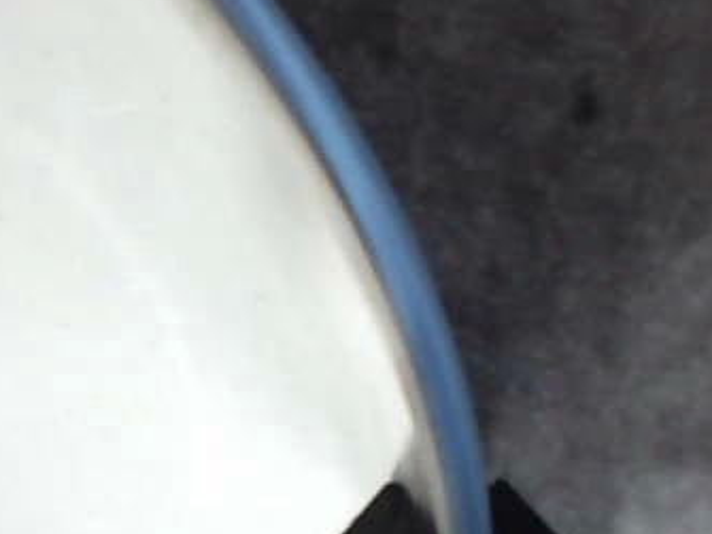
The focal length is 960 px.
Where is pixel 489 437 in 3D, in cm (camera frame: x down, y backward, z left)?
(2.4, -13.2, -1.9)

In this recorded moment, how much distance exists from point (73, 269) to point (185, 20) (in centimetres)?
4.5

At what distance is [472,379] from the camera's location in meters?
0.130

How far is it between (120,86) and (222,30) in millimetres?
22

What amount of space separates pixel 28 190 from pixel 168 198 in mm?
23

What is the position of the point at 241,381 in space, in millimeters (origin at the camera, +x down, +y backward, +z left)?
(16, -136, 16)

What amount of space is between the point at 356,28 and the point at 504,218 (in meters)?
0.029

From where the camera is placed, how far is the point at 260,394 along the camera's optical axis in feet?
0.445

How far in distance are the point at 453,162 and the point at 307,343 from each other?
0.031 metres

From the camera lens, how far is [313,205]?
116mm

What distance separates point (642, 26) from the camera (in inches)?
4.06

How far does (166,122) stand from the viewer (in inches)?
4.71

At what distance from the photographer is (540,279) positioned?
12.0 cm

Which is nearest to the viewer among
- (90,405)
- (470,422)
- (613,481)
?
(470,422)

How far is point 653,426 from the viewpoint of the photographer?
4.81 inches

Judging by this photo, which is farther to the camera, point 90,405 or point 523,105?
point 90,405

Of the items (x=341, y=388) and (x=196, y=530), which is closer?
(x=341, y=388)

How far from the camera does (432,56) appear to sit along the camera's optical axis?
0.372 feet

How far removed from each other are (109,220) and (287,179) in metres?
0.031

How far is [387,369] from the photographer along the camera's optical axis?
0.119m

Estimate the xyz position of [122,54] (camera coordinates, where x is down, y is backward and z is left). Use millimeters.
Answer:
(-25, -118, 27)

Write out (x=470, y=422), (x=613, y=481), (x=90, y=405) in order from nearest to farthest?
(x=470, y=422)
(x=613, y=481)
(x=90, y=405)
